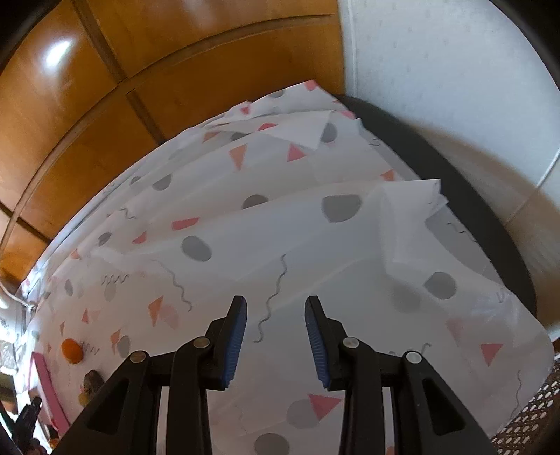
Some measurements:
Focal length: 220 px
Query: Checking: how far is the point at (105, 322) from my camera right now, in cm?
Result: 20.8
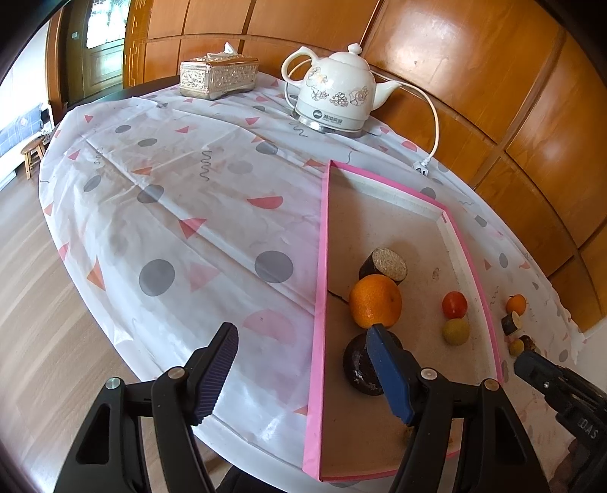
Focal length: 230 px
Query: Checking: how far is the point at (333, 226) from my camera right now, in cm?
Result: 22.6
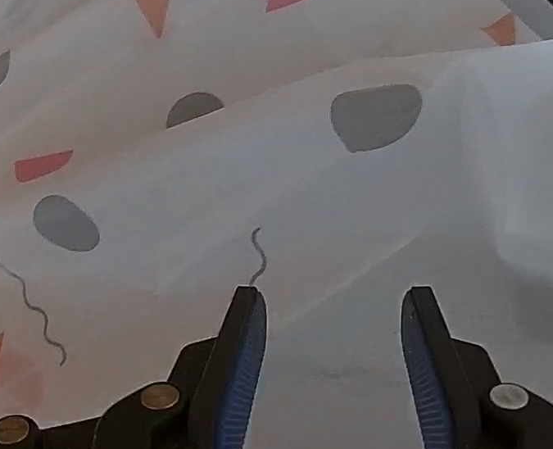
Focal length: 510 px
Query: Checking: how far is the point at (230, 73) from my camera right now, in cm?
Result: 24.3
